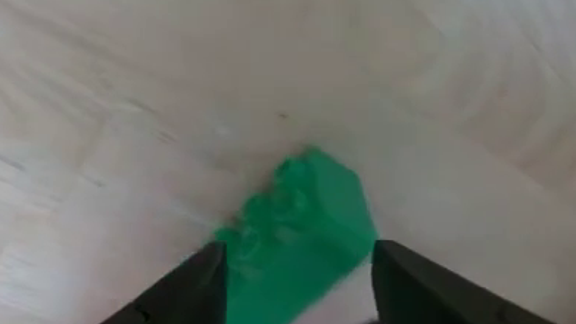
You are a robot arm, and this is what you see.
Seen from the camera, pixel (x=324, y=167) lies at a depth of 13.3 centimetres.
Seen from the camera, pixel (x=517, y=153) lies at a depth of 14.4 centimetres.
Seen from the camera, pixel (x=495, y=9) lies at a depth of 12.0 centimetres.
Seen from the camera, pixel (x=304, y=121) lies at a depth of 13.3 centimetres.
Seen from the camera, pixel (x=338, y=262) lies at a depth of 12.1 centimetres.
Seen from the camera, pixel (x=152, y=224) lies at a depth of 15.0 centimetres.
